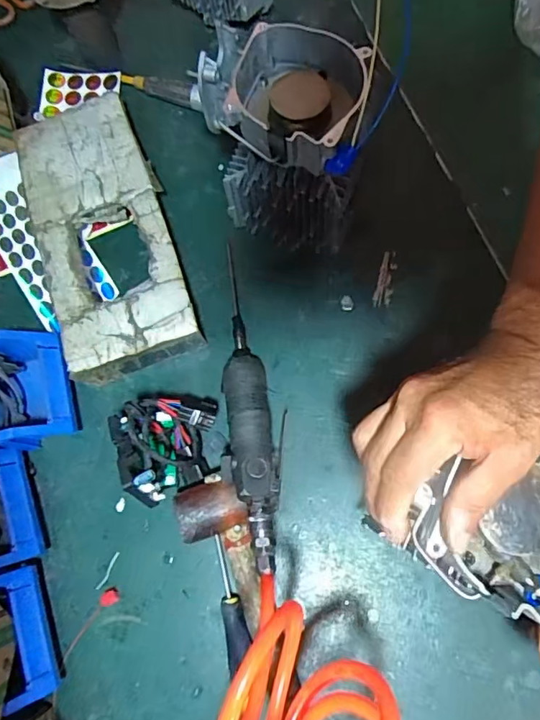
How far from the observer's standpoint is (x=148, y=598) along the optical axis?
514 mm

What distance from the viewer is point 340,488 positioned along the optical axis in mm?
531

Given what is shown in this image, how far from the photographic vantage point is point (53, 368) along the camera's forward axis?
1.779 ft

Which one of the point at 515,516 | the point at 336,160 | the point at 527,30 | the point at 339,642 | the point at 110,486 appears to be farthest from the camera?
the point at 527,30

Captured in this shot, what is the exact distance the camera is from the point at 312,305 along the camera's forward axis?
1.936ft

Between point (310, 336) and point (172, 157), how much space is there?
29.5cm

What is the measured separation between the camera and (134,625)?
0.511 m

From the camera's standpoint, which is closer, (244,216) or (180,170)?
(244,216)

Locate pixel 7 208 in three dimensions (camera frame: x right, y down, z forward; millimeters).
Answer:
(-333, -192, 648)

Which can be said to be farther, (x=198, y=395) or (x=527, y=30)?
(x=527, y=30)

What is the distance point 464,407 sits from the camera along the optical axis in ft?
0.930

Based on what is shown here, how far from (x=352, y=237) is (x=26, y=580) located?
511mm

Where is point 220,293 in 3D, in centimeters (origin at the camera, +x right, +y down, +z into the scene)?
(-5.8, -7.7, 59.5)

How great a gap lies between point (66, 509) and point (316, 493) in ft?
0.878

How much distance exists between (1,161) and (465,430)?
663 mm

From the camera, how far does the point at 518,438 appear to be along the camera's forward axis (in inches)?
11.32

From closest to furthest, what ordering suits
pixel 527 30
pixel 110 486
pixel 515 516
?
pixel 515 516 < pixel 110 486 < pixel 527 30

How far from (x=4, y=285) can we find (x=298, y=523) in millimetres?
447

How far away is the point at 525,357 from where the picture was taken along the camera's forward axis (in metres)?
0.294

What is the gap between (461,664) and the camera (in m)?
0.477

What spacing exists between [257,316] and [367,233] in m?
0.174

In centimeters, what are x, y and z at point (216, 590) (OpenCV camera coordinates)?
(-5.4, 23.3, 51.8)

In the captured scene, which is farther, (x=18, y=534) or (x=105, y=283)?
(x=105, y=283)
